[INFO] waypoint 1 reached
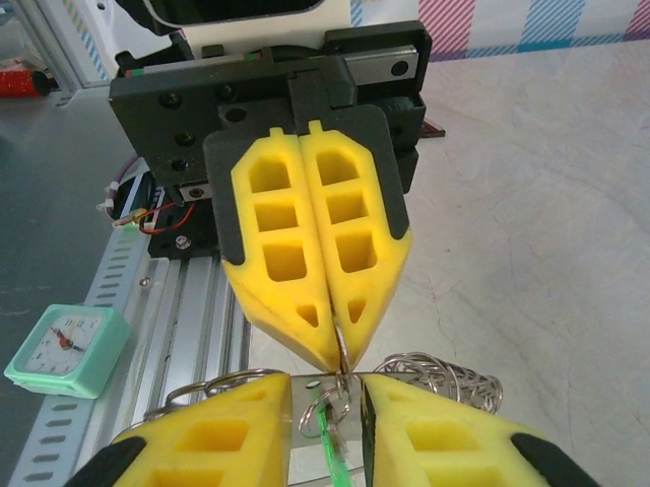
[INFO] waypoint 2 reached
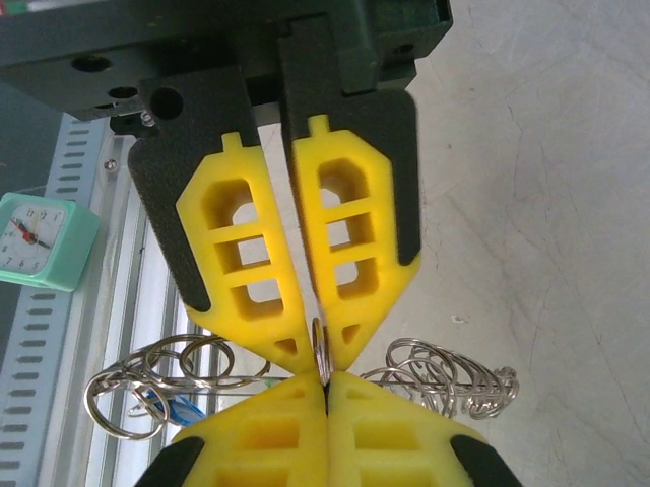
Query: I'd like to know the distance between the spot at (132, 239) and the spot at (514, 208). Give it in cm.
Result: 29 centimetres.
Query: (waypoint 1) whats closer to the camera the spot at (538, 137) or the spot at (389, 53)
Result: The spot at (389, 53).
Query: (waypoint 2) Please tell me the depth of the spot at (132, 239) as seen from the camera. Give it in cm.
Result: 30 centimetres.
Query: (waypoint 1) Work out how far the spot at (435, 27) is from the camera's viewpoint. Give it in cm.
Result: 63 centimetres.
